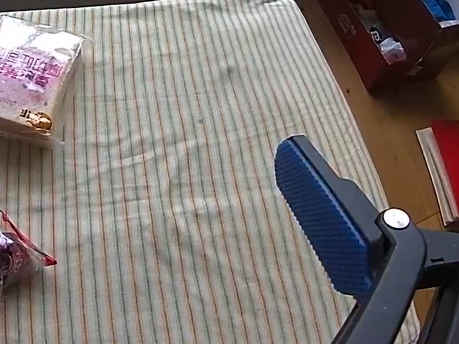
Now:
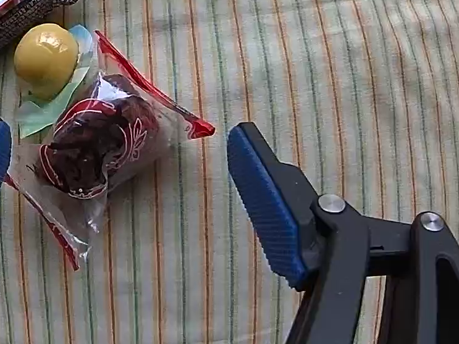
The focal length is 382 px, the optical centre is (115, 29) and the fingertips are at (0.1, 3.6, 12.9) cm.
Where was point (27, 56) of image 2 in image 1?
out of view
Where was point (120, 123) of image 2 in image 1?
[8, 253]
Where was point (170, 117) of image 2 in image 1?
[36, 255]
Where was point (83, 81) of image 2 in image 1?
out of view
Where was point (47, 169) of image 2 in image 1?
out of view
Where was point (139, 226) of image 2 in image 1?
[21, 309]
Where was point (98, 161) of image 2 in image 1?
out of view
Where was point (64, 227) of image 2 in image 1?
out of view
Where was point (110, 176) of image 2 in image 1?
[4, 279]
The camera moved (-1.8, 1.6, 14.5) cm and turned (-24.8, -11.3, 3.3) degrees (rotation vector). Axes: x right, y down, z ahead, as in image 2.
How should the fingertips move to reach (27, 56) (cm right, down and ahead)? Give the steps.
Match in image 1: out of view, so can't triangulate
Depth: about 14.2 cm
Right of the camera = (x - centre x) * depth / focal length = (27 - 115) * 14.2 / 382 = -3.3 cm
Down from the camera = (y - centre y) * depth / focal length = (56 - 29) * 14.2 / 382 = 1.0 cm
From the fingertips = (right, down, depth) - fingertips = (-3.3, 1.0, 14.2) - (0.1, 3.6, 12.9) = (-3.4, -2.6, 1.3) cm
Between the fingers? no
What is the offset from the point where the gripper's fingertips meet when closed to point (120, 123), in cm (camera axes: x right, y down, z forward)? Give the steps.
Match in image 1: (8, 253)
Lens distortion: too large to triangulate
Depth: about 11.3 cm
Right of the camera = (x - centre x) * depth / focal length = (120 - 115) * 11.3 / 382 = 0.1 cm
Down from the camera = (y - centre y) * depth / focal length = (123 - 29) * 11.3 / 382 = 2.8 cm
From the fingertips = (right, down, depth) - fingertips = (0.1, 2.8, 11.3) - (0.1, 3.6, 12.9) = (0.0, -0.8, -1.6) cm
Between the fingers? maybe
